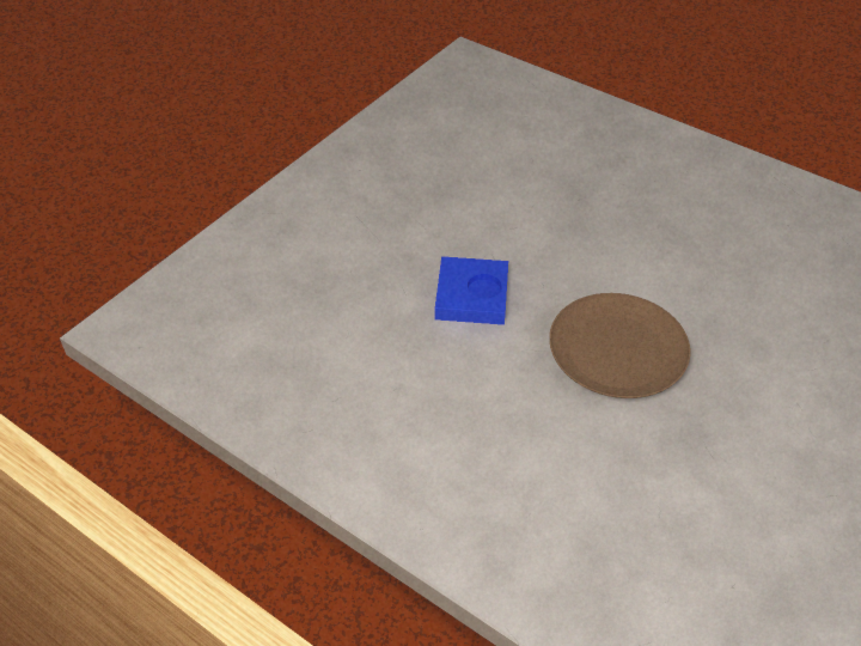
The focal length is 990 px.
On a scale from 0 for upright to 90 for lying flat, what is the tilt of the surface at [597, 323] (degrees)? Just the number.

89

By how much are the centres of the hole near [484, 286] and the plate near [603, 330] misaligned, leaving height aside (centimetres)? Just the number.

15

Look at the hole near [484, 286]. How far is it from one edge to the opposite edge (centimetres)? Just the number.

4

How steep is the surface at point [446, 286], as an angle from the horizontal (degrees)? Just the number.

0

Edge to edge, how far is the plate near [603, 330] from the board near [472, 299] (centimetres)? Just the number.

5

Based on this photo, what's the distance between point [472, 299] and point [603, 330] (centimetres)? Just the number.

14

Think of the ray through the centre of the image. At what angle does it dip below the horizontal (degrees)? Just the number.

47

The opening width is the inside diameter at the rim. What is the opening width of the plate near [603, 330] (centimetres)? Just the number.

14

